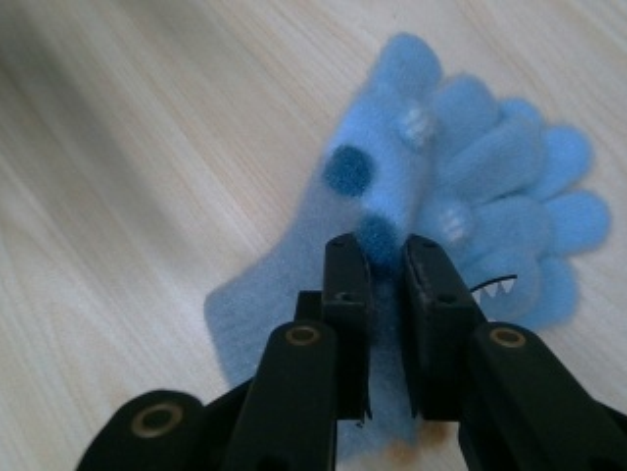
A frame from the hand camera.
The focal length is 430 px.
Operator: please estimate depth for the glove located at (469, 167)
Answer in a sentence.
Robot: The camera is 9.8 cm from the glove located at (469, 167).
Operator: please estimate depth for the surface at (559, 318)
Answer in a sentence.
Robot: The camera is 13.5 cm from the surface at (559, 318).
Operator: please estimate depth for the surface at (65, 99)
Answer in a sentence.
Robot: The camera is 18.2 cm from the surface at (65, 99).
